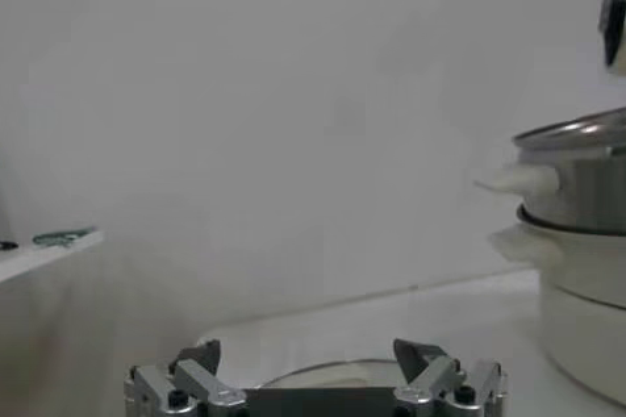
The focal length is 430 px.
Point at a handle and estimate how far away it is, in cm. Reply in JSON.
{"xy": [522, 246], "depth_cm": 37.3}
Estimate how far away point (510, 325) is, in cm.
51.4
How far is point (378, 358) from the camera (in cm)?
51.2
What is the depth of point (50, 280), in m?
0.778
